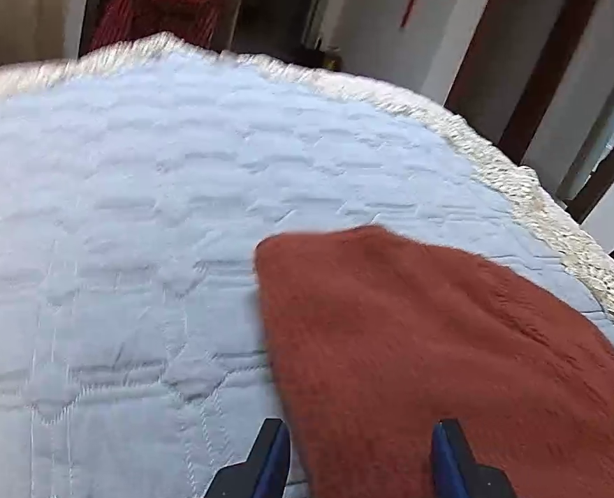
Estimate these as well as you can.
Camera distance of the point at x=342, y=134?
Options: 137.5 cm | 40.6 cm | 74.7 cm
40.6 cm
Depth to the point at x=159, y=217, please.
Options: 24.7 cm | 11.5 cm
24.7 cm
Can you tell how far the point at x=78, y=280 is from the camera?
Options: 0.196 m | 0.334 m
0.196 m
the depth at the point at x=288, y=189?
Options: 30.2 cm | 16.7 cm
30.2 cm
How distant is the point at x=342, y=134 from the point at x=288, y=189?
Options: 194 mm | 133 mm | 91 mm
133 mm
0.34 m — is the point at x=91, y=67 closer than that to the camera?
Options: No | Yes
No
